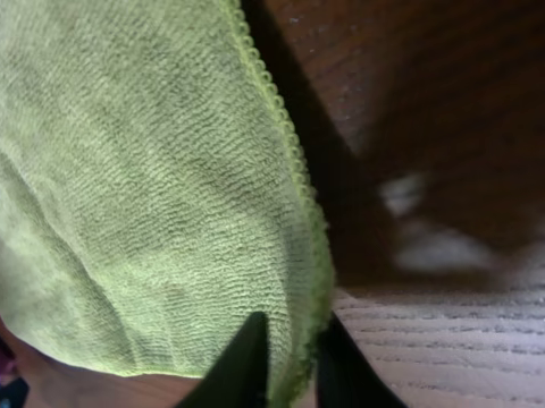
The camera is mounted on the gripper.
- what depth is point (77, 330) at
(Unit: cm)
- It's about 20.1 cm away.
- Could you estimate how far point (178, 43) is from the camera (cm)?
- It's about 8.8 cm away.
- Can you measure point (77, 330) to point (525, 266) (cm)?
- Approximately 20.9 cm.
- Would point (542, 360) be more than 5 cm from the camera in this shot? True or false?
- true
